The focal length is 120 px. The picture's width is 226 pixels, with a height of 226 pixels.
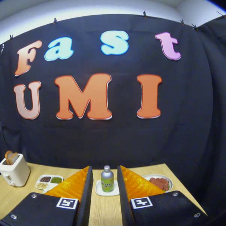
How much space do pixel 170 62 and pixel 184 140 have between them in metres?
0.632

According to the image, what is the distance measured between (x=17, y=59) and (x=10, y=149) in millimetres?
888

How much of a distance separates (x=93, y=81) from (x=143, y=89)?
0.304 meters

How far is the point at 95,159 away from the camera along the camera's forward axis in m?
0.791

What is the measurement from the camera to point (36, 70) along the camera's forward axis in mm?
685

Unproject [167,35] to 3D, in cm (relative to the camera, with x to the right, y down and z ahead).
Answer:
(40.2, -64.6, 64.1)

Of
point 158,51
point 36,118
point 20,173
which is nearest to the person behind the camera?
point 20,173

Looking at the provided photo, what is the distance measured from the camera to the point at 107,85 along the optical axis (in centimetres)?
71.1

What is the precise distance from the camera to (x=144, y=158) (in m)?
0.800

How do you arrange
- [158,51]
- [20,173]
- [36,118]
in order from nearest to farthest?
[20,173] → [158,51] → [36,118]

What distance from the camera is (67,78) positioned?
69.9 cm

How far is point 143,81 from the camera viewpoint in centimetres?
70.9

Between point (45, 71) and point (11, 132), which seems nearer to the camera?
point (45, 71)

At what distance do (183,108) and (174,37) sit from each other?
0.608 metres

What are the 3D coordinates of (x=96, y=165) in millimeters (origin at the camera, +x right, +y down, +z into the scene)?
(-115, 428, 799)

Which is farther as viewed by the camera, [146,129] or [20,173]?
[146,129]

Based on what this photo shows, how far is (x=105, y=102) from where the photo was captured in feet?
2.391

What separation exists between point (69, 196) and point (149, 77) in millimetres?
761

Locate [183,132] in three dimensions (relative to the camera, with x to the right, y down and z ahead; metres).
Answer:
(0.507, 0.151, 0.760)

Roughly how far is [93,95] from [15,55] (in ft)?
2.640

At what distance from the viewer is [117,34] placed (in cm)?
65.2

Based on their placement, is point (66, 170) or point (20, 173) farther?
point (66, 170)

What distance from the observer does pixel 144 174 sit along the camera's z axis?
2.063 feet
